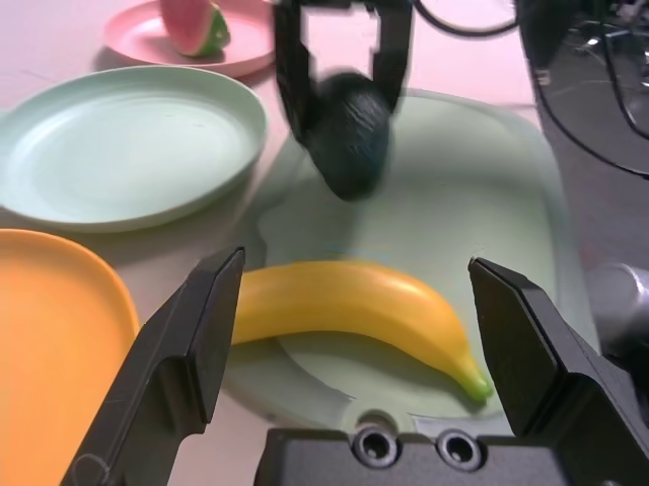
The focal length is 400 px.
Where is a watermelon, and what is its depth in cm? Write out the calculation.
Pixel: (195, 26)
Opposite edges: (165, 28), (228, 28)
Size in the image = 228 - 165 = 63 px
Actual size ≈ 5.8 cm
Distance from the camera = focal length * actual size / size in the image = 400 * 5.8 / 63 = 36.8 cm
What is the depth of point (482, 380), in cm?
17.2
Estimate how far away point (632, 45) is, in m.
2.475
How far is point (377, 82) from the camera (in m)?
0.272
